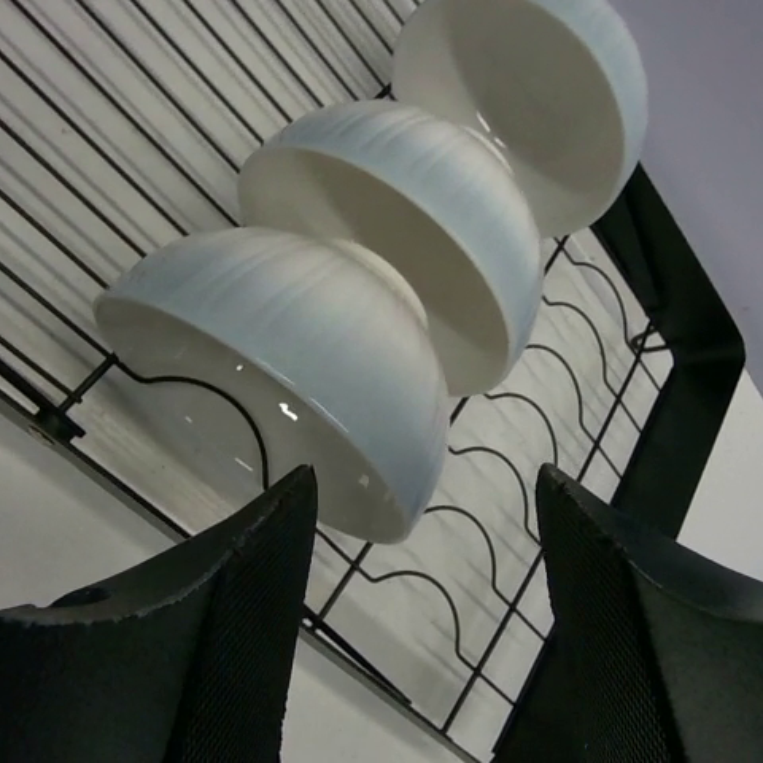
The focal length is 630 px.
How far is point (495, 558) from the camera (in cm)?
33.8
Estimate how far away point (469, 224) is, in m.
0.185
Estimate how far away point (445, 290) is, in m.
0.205
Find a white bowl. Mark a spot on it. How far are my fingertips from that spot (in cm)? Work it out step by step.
Where the fingertips would meet: pixel (426, 466), depth: about 14.9 cm
White bowl: pixel (301, 326), depth: about 15.7 cm
Ahead = object depth - fingertip depth = 15.7 - 14.9 = 0.8 cm
Right of the fingertips: about -3.1 cm
Down from the fingertips: about -3.4 cm
Straight-line distance = sqrt(ahead^2 + right^2 + down^2) = sqrt(0.8^2 + (-3.1)^2 + (-3.4)^2) = 4.7 cm
